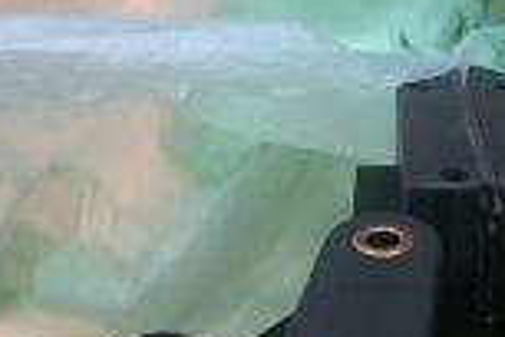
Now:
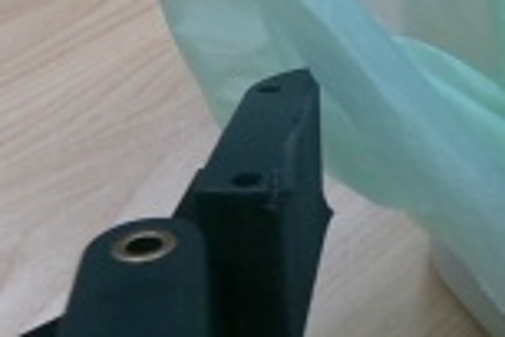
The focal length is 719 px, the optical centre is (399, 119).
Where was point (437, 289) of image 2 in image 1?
out of view
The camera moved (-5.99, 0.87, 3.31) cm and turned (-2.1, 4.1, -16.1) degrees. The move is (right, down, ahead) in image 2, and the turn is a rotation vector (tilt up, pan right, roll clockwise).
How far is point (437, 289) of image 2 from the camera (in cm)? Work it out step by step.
Match in image 1: out of view, so can't triangulate
Depth by eye ≈ 24.4 cm
